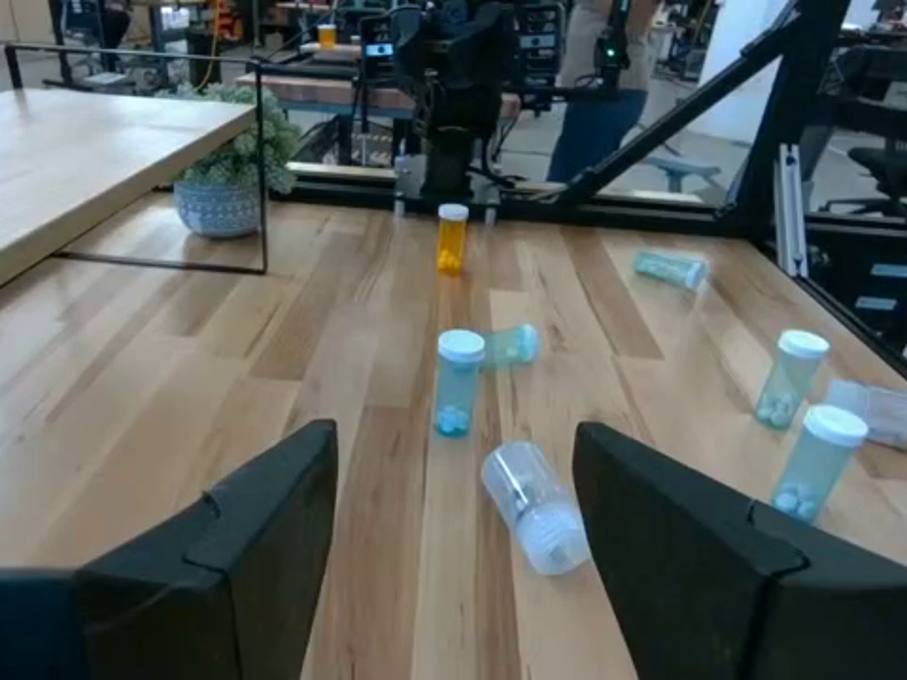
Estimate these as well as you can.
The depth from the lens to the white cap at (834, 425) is 0.301 m.
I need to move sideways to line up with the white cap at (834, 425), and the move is 0.199 m right.
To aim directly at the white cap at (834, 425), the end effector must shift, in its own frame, down.
